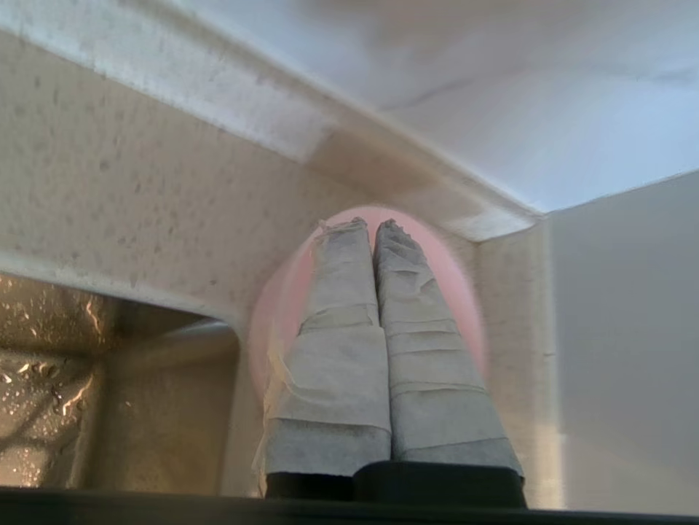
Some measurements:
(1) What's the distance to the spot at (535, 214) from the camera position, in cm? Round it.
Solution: Roughly 33 centimetres from the viewpoint.
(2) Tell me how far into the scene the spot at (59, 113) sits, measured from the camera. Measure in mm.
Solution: Roughly 194 millimetres from the viewpoint.
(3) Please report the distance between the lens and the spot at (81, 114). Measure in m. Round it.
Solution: Roughly 0.20 metres from the viewpoint.
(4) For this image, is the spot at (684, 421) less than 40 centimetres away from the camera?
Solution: yes
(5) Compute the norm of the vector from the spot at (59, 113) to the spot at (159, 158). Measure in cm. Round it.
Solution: 4 centimetres or so.
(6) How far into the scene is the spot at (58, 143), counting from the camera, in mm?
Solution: Approximately 189 millimetres.
